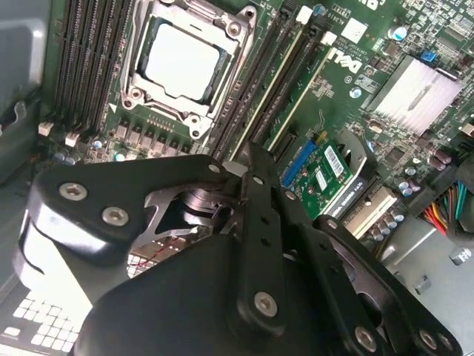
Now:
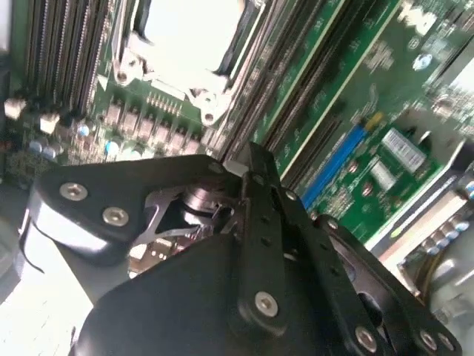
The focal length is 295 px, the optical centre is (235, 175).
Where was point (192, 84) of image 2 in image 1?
[182, 109]
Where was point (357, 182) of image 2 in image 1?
[306, 184]
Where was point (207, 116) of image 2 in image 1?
[194, 132]
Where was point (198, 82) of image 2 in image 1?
[186, 107]
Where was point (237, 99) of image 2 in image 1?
[217, 119]
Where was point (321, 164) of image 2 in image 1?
[285, 169]
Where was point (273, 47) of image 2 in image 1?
[242, 83]
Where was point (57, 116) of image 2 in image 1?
[77, 133]
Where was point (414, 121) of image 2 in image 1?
[344, 139]
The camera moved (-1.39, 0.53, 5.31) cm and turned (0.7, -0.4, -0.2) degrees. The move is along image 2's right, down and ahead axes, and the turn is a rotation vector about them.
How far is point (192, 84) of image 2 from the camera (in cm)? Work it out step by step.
Match in image 1: (182, 109)
Lens distortion: small
With the camera's turn undone = (182, 109) rotated by (-0.7, 0.4, 0.2) degrees = (184, 113)
Shift in y = 113 - 84 = 29 px
Pixels from centre = 113 - 175 = -62 px
Depth = (focal length * move down - pixels from centre * move ahead) / shift = (295 * 0.53 - (-62) * 5.31) / 29 = (156.35 - (-329.22)) / 29 = 485.57 / 29 = 16.7 cm
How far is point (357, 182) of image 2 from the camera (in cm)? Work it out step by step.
Match in image 1: (306, 184)
Lens distortion: small
With the camera's turn undone = (306, 184) rotated by (-0.7, 0.4, 0.2) degrees = (308, 188)
Shift in x = 308 - 357 = -49 px
Pixels from centre = 308 - 235 = 73 px
Depth = (focal length * move right - pixels from centre * move ahead) / shift = (295 * (-1.39) - 73 * 5.31) / (-49) = (-410.05 - 387.63) / (-49) = -797.68 / (-49) = 16.3 cm
